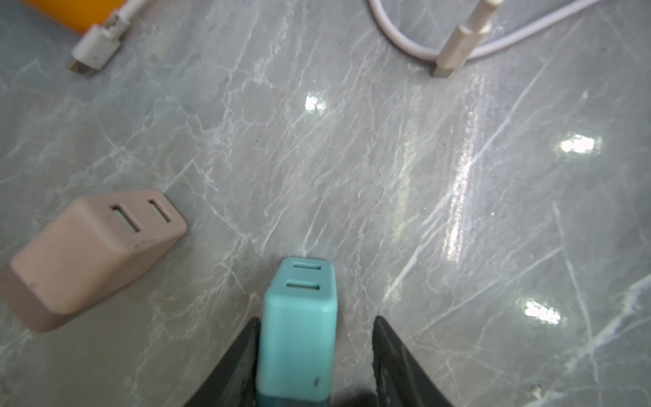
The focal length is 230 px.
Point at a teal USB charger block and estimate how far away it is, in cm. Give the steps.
Position in the image: (299, 312)
Endpoints: (261, 329), (335, 336)
Apparent span = sqrt((335 - 261)^2 + (336 - 329)^2) = 74 px
Real span ≈ 2.4 cm
Depth = focal length * real span / apparent span = 230 * 2.4 / 74 = 7.5 cm
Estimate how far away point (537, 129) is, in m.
0.103
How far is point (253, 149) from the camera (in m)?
0.109
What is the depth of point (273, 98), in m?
0.106
